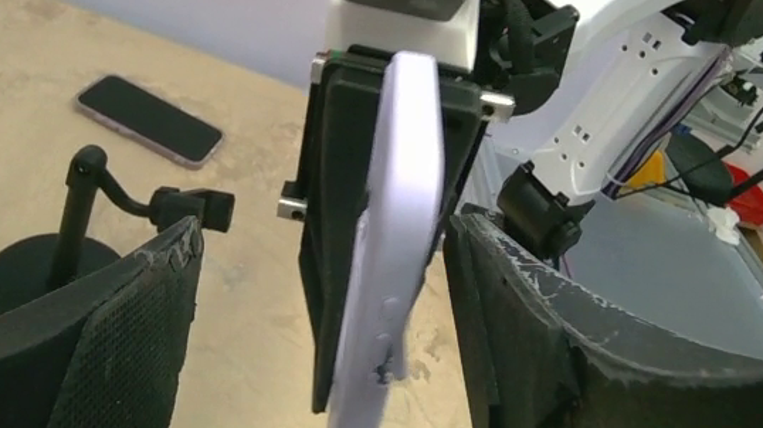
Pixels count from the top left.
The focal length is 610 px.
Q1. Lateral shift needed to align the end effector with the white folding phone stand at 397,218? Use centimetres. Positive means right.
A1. 1.4

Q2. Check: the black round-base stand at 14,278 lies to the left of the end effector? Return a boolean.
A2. True

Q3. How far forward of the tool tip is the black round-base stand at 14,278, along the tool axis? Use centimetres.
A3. 13.5

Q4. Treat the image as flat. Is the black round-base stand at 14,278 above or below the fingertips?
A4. Below

